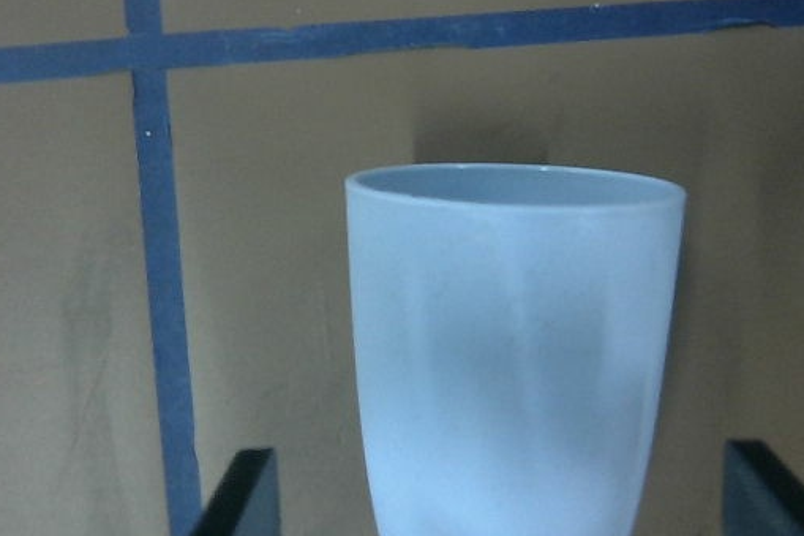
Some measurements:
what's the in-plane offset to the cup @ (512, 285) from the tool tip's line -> 0 centimetres right, 4 centimetres up
